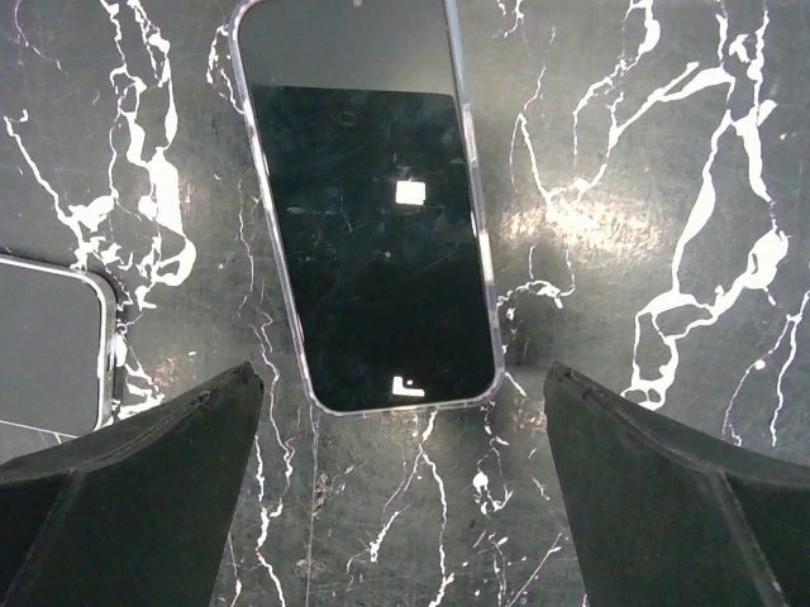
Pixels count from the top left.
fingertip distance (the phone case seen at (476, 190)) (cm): 7
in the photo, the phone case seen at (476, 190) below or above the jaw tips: above
